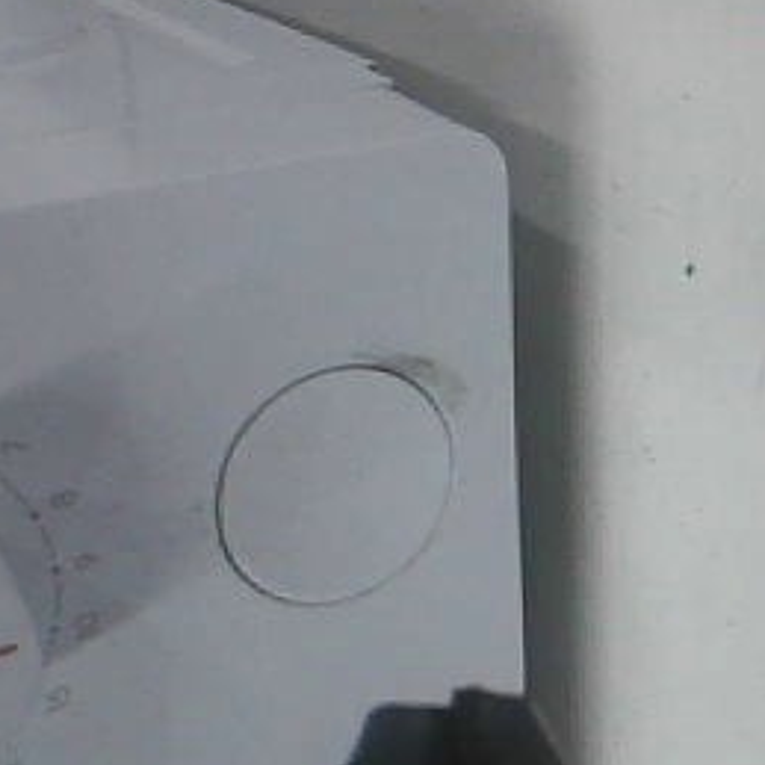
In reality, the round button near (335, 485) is 3 centimeters wide.
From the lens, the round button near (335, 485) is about 20 centimeters away.
